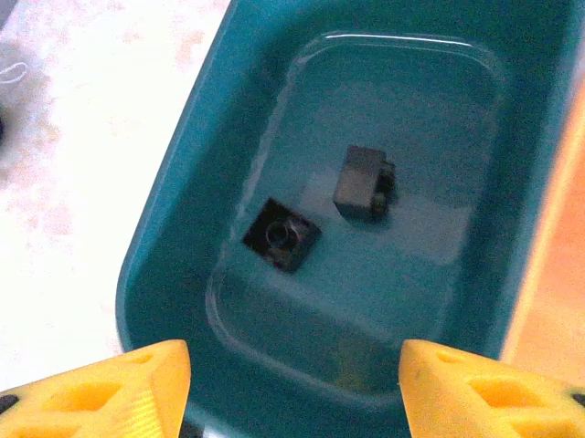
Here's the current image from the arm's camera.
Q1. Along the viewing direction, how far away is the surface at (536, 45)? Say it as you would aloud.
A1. One hundred sixty-three millimetres

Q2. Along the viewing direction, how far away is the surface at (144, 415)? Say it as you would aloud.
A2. Sixty-seven millimetres

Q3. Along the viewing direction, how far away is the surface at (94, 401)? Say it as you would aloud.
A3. Seventy-two millimetres

